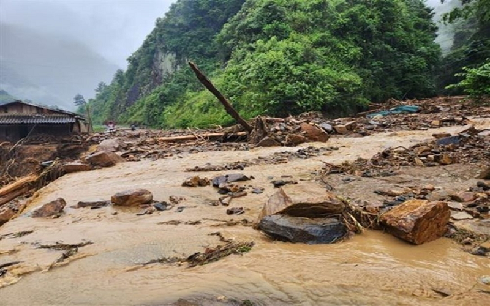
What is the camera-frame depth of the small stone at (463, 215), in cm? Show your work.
Edges: (451, 217), (471, 215)
Real size across the line of sight ≈ 24.1 cm
Apparent size = √((471 - 451)² + (217 - 215)²) = 20 px
Focal length ≈ 310 px
Distance from the camera = focal length × real size / apparent size = 310 × 24.1 / 20 = 373.6 cm
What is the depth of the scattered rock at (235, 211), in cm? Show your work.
Edges: (226, 211), (244, 210)
Real size across the line of sight ≈ 27.3 cm
Apparent size = √((244 - 226)² + (211 - 210)²) = 18 px
Distance from the camera = focal length × real size / apparent size = 310 × 27.3 / 18 = 470.2 cm
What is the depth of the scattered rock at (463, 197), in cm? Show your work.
Edges: (450, 196), (476, 196)
Real size across the line of sight ≈ 34.3 cm
Apparent size = 476 - 450 = 26 px
Distance from the camera = focal length × real size / apparent size = 310 × 34.3 / 26 = 409.0 cm
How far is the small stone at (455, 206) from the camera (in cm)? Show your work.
Edges: (447, 204), (464, 207)
Real size across the line of sight ≈ 20.9 cm
Apparent size = √((464 - 447)² + (207 - 204)²) = 17 px
Distance from the camera = focal length × real size / apparent size = 310 × 20.9 / 17 = 381.1 cm
